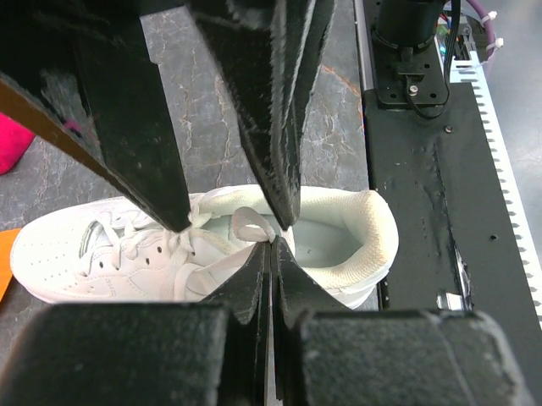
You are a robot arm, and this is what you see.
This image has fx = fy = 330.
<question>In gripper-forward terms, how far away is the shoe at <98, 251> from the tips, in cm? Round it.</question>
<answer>3 centimetres</answer>
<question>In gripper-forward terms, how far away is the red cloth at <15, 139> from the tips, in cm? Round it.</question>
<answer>18 centimetres</answer>
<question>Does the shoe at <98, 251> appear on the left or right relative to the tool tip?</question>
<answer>left</answer>
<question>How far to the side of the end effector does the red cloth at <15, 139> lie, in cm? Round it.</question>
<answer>26 centimetres to the left</answer>
